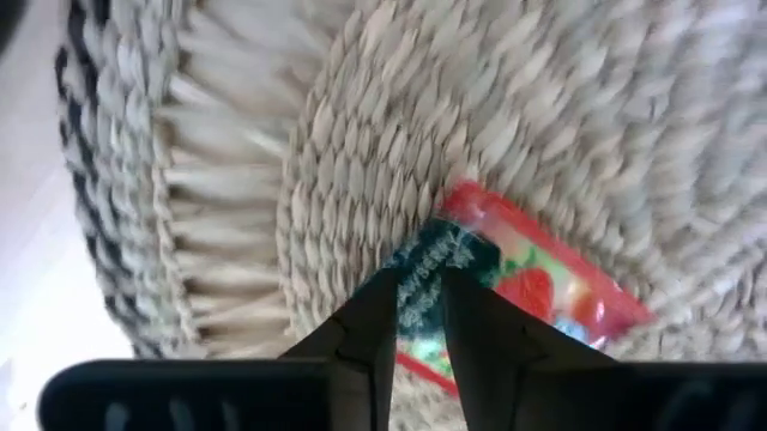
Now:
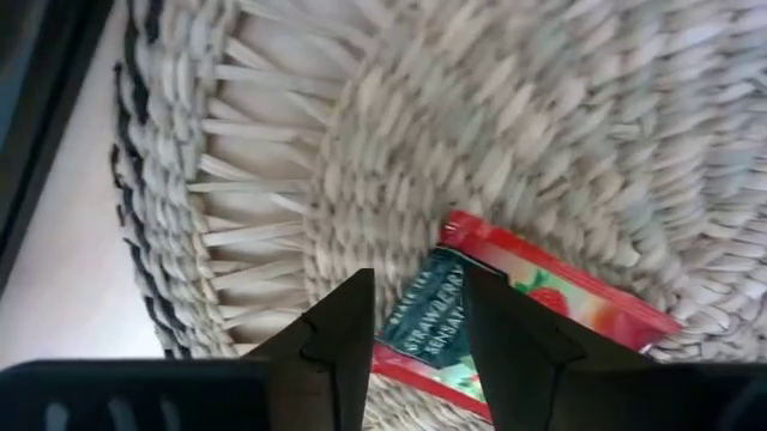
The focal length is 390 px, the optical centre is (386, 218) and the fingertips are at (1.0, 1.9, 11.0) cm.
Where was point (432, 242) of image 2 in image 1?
[421, 204]
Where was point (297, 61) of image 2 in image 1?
out of view
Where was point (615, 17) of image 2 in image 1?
out of view
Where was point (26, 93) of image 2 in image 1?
out of view
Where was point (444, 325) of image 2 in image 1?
[423, 294]
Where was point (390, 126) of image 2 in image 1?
[395, 68]
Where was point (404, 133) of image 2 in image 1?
[409, 79]
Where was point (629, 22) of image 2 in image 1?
out of view
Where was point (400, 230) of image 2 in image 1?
[389, 188]
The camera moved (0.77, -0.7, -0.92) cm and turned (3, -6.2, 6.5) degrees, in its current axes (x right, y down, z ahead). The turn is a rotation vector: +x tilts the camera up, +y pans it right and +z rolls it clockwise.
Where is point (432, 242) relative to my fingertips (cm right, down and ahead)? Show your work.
Same point in image 1: (421, 204)
Lens distortion: small
Without the rotation = (421, 204) rotated by (-3, 6.2, -6.5) degrees = (463, 218)
Parallax in x = 463 - 432 = 31 px
Pixels from centre = 463 - 386 = 77 px
Depth = (focal length * move right - pixels from centre * move ahead) / parallax = (390 * 0.77 - 77 * (-0.92)) / 31 = (300.3 - (-70.84)) / 31 = 371.14 / 31 = 12.0 cm
Right of the camera = (x - centre x) * depth / focal length = (432 - 386) * 12.0 / 390 = 1.4 cm
Down from the camera = (y - centre y) * depth / focal length = (242 - 218) * 12.0 / 390 = 0.7 cm
Offset = (right, down, depth) - fingertips = (1.4, 0.7, 12.0) - (1.0, 1.9, 11.0) = (0.4, -1.2, 1.0) cm
Between the fingers? maybe
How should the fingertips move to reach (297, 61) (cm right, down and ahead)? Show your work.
Same point in image 1: out of view, so can't triangulate
Depth ~ 10.3 cm
Right of the camera = (x - centre x) * depth / focal length = (297 - 386) * 10.3 / 390 = -2.4 cm
Down from the camera = (y - centre y) * depth / focal length = (61 - 218) * 10.3 / 390 = -4.1 cm
Offset = (right, down, depth) - fingertips = (-2.4, -4.1, 10.3) - (1.0, 1.9, 11.0) = (-3.4, -6.0, -0.7) cm
Between the fingers? no
